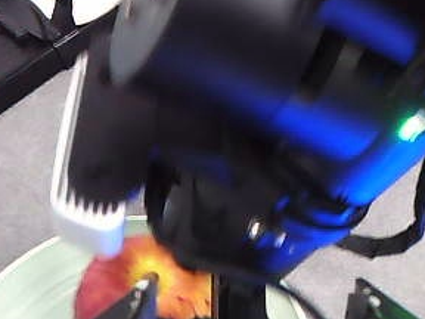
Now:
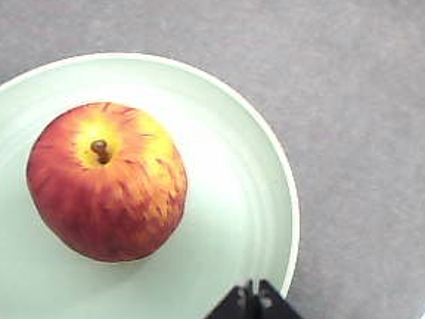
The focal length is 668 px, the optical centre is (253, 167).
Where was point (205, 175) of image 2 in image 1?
out of view
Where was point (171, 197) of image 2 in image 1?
out of view
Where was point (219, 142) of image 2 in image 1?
hidden
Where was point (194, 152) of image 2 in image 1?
hidden
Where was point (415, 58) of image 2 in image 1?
out of view
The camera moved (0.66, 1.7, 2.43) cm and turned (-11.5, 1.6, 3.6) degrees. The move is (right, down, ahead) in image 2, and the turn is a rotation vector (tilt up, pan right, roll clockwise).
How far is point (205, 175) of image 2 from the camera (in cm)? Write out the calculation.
Match in image 1: out of view, so can't triangulate
Depth by eye ~ 35.9 cm
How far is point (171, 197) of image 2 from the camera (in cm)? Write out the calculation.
Match in image 1: out of view, so can't triangulate
Depth by eye ~ 31.4 cm
